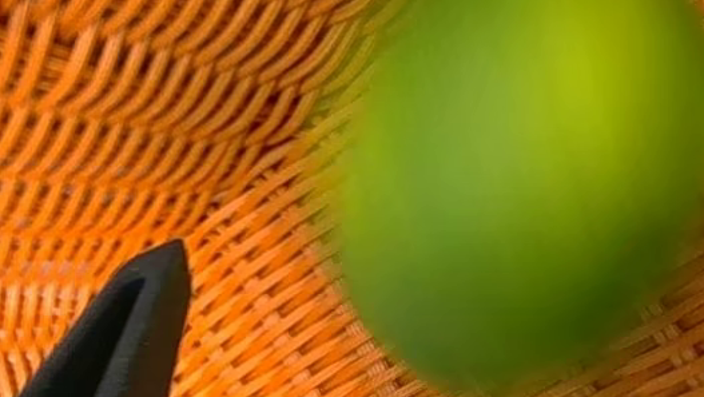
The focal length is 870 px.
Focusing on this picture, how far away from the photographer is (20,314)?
253 millimetres

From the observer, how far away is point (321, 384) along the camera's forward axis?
0.237 metres

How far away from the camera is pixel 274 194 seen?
0.814 feet

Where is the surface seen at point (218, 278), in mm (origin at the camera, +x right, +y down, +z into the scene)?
(-39, 24, 256)

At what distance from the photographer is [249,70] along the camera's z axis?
0.223 m

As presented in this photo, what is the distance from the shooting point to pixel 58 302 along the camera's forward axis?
25.8 centimetres

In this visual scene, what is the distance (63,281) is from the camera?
255 mm

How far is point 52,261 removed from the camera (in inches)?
9.91

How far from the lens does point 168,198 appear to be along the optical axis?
0.250m

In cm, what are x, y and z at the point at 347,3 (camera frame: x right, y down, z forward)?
(-0.1, -4.6, 21.8)

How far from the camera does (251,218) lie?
0.822ft

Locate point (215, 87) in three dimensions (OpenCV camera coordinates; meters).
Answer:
(-0.034, -0.027, 0.223)
